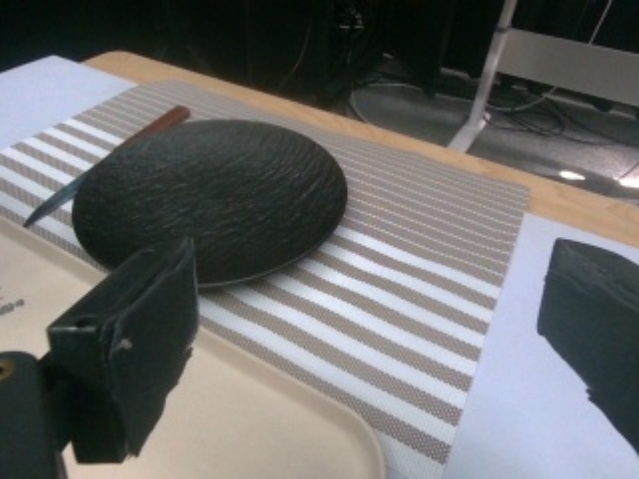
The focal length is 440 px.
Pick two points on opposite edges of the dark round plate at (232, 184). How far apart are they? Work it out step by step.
True span ≈ 20.2 cm
Edge pixels: (74, 203), (344, 203)
Span in pixels = 344 - 74 = 270 px
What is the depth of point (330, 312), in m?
0.287
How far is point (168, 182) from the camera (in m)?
0.366
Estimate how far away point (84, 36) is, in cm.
115.9
